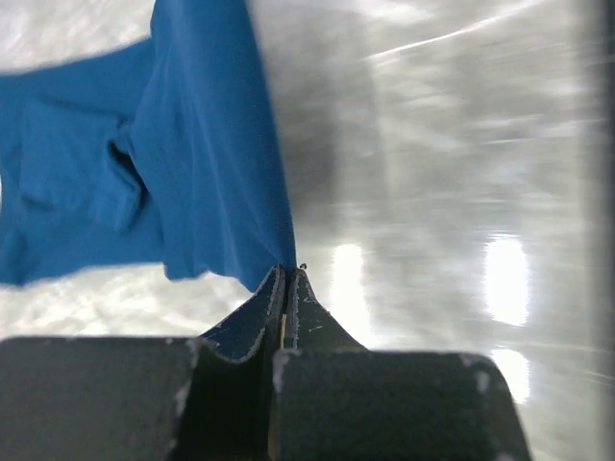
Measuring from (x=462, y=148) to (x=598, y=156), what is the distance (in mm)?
85

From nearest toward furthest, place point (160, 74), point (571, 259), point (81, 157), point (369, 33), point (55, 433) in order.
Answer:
1. point (55, 433)
2. point (571, 259)
3. point (369, 33)
4. point (160, 74)
5. point (81, 157)

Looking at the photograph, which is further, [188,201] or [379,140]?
[188,201]

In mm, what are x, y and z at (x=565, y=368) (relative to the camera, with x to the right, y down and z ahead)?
(179, 93, 257)

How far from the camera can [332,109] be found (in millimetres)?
295

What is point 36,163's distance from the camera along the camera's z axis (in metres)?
0.363

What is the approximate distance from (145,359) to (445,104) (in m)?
0.286

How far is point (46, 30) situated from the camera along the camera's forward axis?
36.9 cm

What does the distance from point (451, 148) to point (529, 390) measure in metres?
0.181

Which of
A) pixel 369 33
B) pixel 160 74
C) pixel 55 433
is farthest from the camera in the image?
pixel 160 74

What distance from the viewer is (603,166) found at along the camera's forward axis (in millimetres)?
247

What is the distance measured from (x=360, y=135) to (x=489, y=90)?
0.095m

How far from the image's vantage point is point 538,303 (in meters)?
0.260

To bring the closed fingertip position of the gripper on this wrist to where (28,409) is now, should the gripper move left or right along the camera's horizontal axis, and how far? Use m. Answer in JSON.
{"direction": "left", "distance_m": 0.017}

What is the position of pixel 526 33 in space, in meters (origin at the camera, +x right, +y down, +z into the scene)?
(0.152, -0.138, 0.257)

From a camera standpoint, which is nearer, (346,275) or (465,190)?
(465,190)

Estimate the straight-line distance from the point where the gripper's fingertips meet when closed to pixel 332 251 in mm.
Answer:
151

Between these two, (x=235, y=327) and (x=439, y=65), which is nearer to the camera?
(x=235, y=327)

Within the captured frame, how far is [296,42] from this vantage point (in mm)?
301

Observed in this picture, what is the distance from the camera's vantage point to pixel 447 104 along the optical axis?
0.893 ft

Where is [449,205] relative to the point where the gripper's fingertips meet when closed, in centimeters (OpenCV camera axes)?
(11.0, -3.8, 12.5)

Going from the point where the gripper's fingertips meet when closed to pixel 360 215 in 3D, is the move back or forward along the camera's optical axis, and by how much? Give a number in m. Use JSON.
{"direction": "forward", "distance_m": 0.142}

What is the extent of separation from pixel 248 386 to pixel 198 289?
0.978 feet

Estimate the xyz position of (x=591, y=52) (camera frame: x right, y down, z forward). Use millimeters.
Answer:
(189, -120, 247)

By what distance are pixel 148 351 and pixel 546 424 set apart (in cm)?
31.7

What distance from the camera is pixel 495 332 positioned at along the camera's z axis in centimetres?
26.8

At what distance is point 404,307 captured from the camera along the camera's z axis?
0.284m
